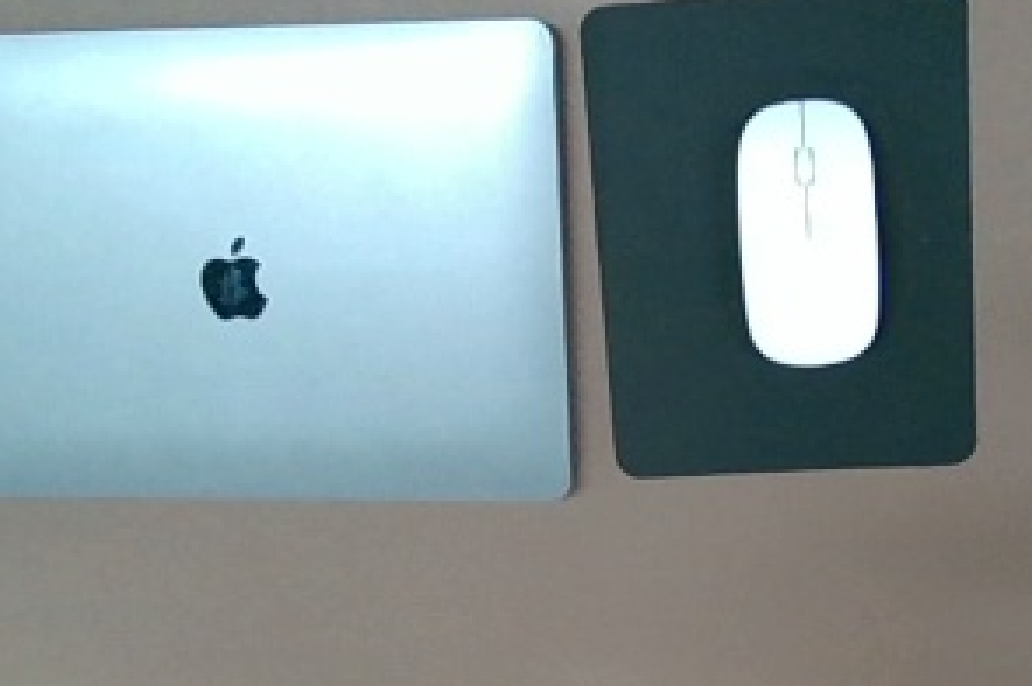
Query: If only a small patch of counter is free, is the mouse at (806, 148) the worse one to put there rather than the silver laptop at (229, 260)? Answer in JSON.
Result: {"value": "no"}
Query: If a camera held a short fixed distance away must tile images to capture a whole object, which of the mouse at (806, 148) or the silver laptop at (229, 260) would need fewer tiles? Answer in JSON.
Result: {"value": "the mouse"}
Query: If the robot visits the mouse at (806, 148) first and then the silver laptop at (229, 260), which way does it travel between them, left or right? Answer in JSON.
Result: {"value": "left"}
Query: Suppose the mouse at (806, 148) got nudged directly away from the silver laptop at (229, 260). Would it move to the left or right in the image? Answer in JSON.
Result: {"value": "right"}
